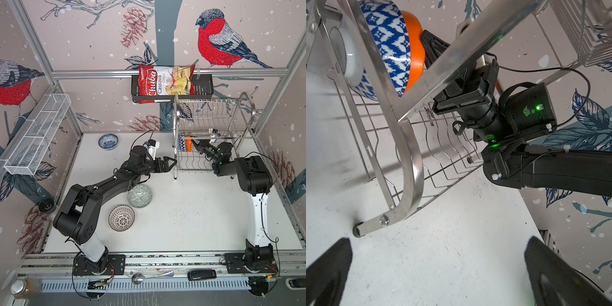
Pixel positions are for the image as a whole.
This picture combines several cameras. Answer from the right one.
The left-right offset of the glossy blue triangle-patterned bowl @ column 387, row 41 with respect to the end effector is 49 millimeters to the left.
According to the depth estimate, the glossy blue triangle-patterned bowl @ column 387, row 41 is 185 millimeters from the camera.
